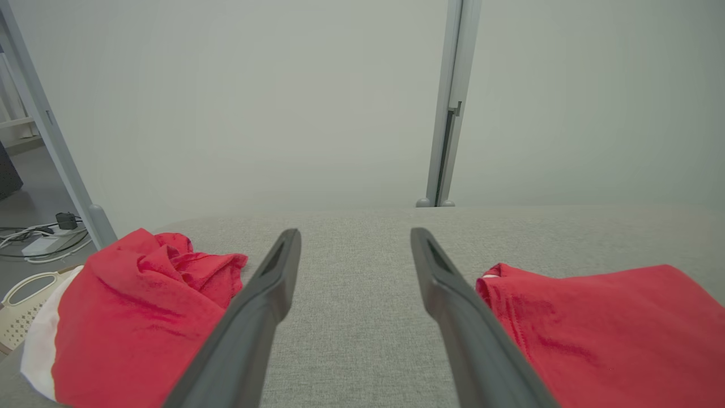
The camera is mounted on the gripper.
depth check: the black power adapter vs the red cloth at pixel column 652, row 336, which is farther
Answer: The black power adapter
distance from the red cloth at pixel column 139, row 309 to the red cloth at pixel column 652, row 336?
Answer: 15.8 inches
